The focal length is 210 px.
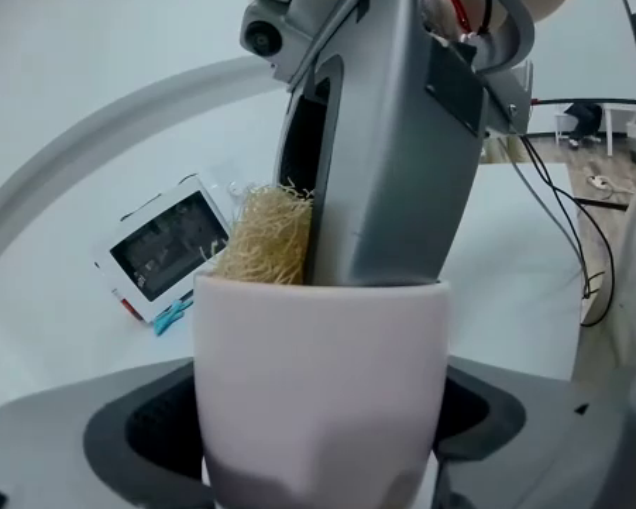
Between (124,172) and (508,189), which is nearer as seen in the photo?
(508,189)

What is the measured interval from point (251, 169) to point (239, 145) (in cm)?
13.2

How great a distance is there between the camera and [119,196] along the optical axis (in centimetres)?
67.0

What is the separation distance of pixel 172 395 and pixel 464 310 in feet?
0.732

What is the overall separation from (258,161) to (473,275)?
1034 mm

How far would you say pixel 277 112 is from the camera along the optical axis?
39.21 inches

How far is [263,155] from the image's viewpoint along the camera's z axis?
996 millimetres

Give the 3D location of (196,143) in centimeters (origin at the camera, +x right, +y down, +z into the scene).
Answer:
(-54.4, -50.2, 81.3)

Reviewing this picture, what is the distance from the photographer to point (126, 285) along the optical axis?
397mm

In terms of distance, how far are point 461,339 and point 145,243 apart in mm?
592

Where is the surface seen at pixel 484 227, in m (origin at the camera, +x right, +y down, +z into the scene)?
(0.231, -0.037, 0.252)

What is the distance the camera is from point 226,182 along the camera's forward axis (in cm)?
49.3

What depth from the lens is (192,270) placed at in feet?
1.603

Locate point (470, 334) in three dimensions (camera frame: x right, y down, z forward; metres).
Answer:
(0.130, 0.069, 0.155)

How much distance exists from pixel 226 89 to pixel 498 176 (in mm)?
1146

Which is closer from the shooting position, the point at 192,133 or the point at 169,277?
the point at 169,277

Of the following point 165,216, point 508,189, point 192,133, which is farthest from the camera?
point 192,133

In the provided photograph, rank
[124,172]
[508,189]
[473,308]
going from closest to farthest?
[473,308] < [508,189] < [124,172]

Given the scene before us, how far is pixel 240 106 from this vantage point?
0.886 meters

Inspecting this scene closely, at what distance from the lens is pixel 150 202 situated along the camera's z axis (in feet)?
1.335

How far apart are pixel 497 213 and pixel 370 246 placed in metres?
0.348

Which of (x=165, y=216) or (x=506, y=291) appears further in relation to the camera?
(x=165, y=216)

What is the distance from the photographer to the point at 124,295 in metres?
0.397
